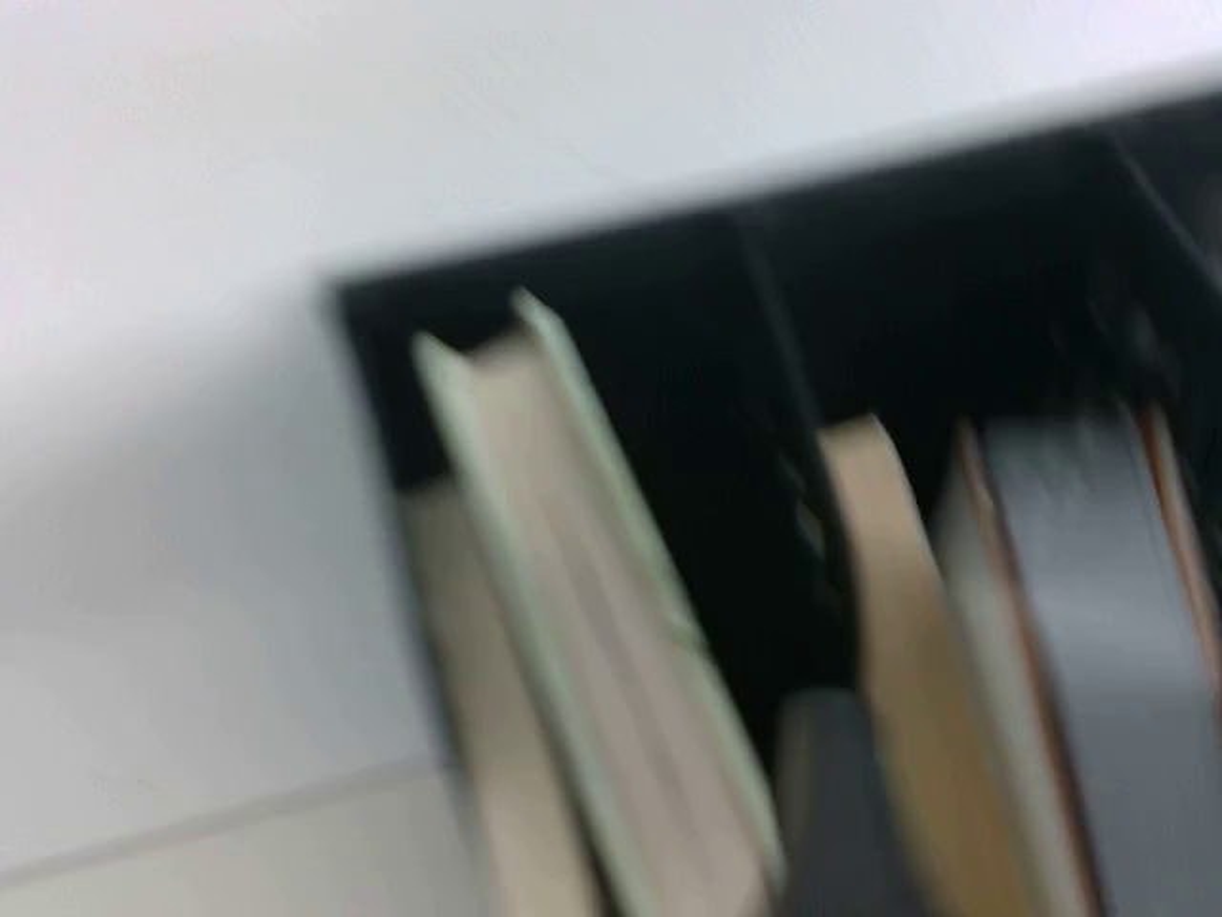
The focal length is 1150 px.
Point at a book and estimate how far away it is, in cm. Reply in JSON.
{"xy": [537, 864], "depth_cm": 18.8}
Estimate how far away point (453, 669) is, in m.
0.204
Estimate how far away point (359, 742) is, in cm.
44.4
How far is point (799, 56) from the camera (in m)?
0.494
